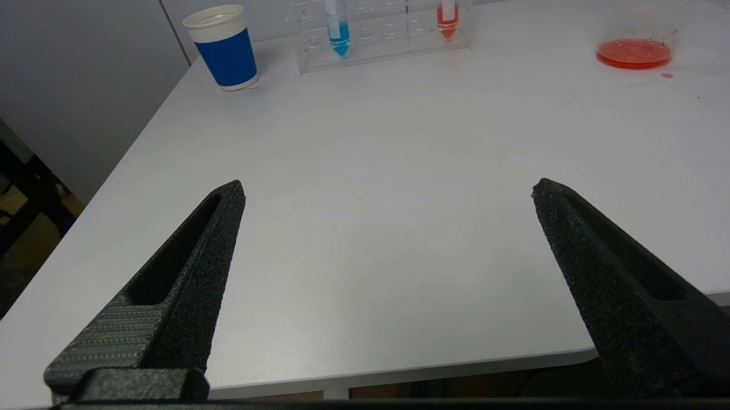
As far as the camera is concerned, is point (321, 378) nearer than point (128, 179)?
Yes

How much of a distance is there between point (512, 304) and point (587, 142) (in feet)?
0.615

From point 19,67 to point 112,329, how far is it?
893 mm

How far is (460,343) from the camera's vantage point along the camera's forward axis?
8.31 inches

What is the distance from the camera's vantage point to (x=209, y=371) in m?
0.221

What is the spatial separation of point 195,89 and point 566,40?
524mm

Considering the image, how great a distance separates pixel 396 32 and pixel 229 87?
0.812ft

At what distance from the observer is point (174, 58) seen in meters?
0.683

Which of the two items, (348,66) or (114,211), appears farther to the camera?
(348,66)

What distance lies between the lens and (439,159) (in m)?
0.335

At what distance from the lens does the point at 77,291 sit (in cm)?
28.3

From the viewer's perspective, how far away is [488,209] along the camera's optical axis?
0.925ft

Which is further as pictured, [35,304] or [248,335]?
[35,304]

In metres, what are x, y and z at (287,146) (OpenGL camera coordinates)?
(-0.078, 0.060, -0.389)

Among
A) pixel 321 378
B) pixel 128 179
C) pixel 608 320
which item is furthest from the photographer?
pixel 128 179

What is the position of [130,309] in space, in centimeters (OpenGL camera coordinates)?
(-4.5, -2.1, -7.2)

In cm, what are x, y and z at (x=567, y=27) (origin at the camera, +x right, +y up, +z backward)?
(29.0, 24.7, -51.4)

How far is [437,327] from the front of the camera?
0.721 ft

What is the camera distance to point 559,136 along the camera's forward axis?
335 mm

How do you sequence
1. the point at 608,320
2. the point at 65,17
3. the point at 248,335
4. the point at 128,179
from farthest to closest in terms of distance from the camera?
1. the point at 65,17
2. the point at 128,179
3. the point at 248,335
4. the point at 608,320

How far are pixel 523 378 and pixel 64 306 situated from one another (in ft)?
1.063

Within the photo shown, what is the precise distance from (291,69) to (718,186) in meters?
0.495

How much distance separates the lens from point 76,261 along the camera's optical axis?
1.010 ft
